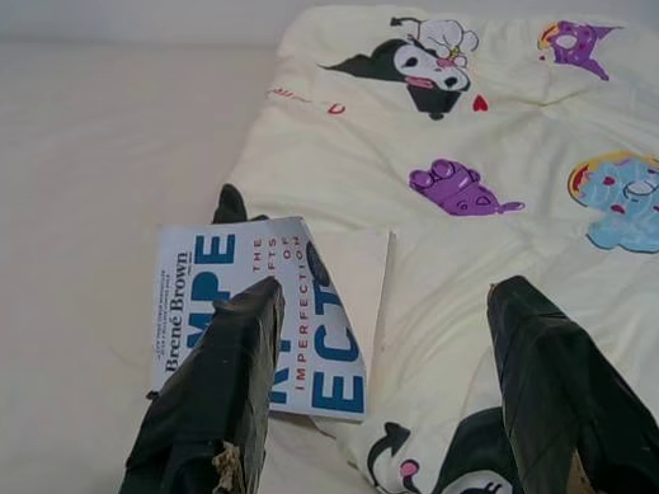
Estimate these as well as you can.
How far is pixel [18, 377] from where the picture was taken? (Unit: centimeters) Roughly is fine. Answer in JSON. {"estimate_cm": 45}
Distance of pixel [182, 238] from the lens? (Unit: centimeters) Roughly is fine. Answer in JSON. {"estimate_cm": 45}
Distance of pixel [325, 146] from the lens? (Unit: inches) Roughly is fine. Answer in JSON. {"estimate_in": 23}
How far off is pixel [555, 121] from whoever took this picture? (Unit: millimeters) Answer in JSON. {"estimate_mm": 631}
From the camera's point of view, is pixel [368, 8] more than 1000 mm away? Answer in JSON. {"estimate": false}
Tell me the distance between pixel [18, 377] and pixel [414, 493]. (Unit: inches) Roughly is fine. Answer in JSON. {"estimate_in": 14}
